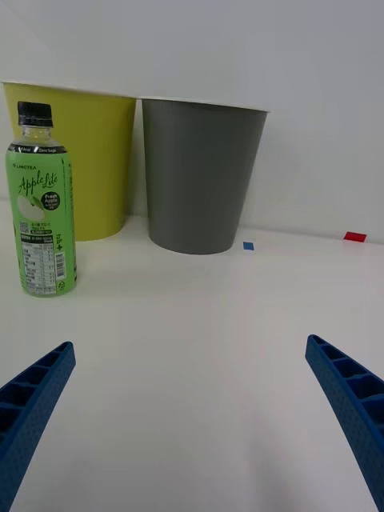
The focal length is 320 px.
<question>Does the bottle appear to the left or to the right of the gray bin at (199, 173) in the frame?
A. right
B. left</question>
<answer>B. left</answer>
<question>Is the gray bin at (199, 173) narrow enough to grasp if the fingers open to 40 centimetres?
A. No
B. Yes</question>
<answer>B. Yes</answer>
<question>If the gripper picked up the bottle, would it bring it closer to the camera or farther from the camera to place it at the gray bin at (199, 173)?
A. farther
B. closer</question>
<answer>A. farther</answer>
